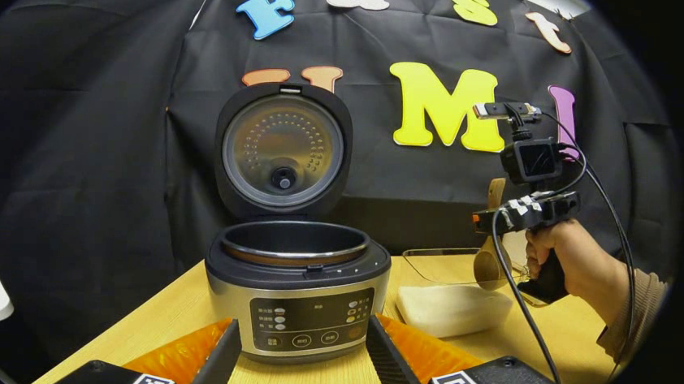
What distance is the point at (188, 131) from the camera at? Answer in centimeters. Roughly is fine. 64 cm
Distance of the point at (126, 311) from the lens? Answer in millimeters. 479 mm
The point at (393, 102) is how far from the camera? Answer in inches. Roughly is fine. 25 in
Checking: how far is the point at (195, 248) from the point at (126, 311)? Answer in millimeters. 338 mm
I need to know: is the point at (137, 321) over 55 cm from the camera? Nope
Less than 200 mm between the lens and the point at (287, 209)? Nope
